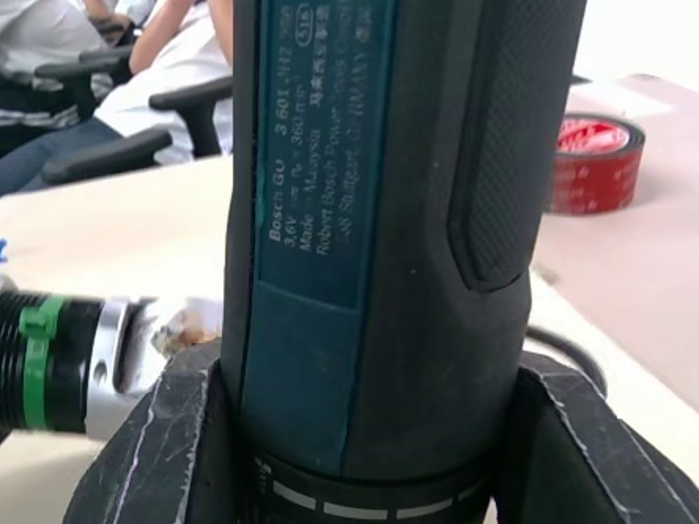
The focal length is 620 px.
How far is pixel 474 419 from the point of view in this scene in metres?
0.072

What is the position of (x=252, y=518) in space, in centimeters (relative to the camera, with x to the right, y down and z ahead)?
(-1.3, 3.5, 8.2)

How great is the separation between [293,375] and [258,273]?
0.47 inches

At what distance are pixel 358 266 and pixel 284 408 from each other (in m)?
0.020

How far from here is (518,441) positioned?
79 mm

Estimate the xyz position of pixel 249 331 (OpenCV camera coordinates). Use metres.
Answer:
(-0.011, 0.008, 0.070)

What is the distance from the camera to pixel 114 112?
52.48 inches

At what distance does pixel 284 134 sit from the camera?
6.1 cm

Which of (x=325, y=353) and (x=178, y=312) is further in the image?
(x=178, y=312)

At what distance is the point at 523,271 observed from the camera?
0.069 meters

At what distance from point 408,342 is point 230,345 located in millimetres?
22

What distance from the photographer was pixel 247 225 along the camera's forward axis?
0.214ft

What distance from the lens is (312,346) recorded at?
65mm

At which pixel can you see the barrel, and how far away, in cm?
[394,153], 5.8 cm

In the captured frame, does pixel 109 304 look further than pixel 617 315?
No

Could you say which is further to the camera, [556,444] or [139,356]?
[139,356]

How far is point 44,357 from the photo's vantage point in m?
0.237
